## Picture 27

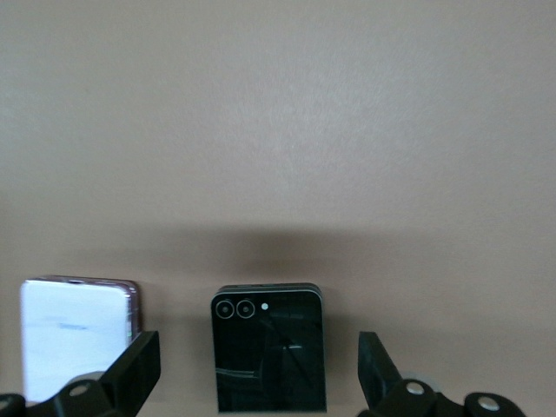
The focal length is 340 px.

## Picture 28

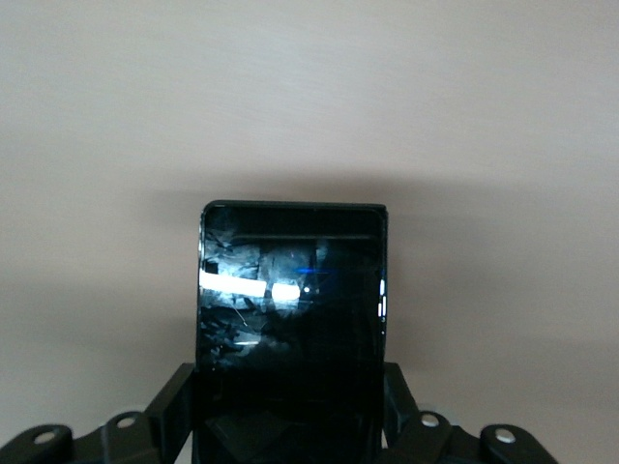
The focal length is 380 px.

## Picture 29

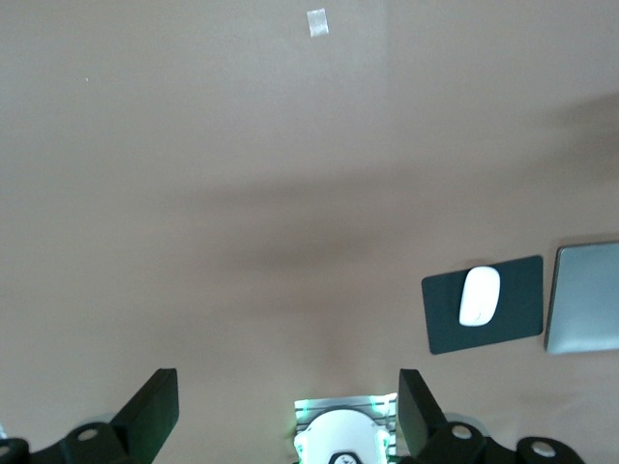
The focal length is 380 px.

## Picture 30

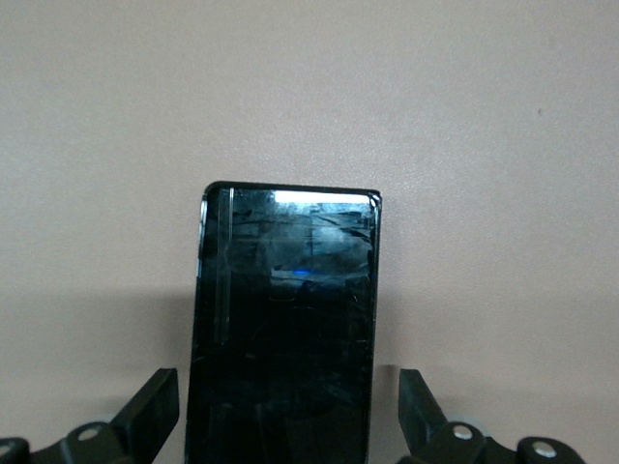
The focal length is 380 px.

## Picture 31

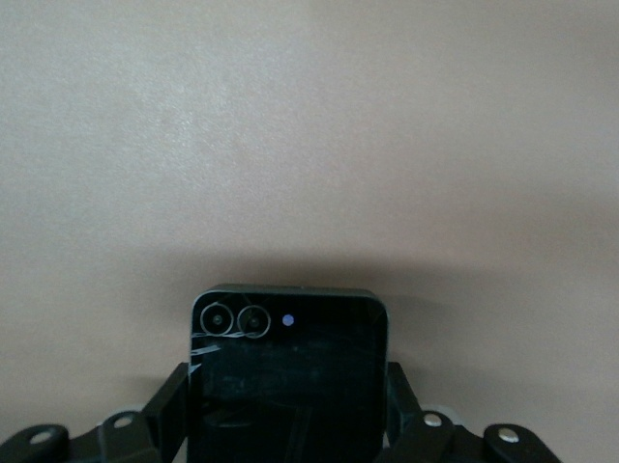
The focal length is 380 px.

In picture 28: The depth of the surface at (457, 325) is 0.204 m.
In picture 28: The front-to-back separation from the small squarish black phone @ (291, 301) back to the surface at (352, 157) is 0.050 m.
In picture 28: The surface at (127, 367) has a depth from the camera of 0.217 m.
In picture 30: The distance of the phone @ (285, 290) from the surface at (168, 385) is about 0.058 m.
